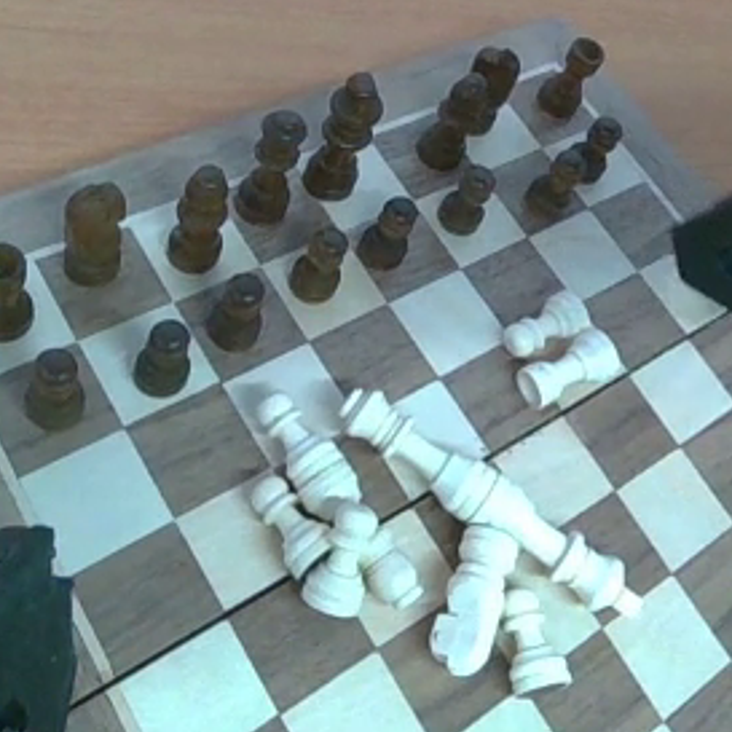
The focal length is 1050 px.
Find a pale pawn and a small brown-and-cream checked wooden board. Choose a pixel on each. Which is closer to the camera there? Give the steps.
Pale pawn: pixel (564, 317), depth ≈ 34.2 cm
Small brown-and-cream checked wooden board: pixel (256, 722), depth ≈ 26.3 cm
Comparison: 26.3 < 34.2
Answer: small brown-and-cream checked wooden board
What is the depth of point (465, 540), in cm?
29.4
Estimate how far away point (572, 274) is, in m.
0.369
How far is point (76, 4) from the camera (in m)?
0.400
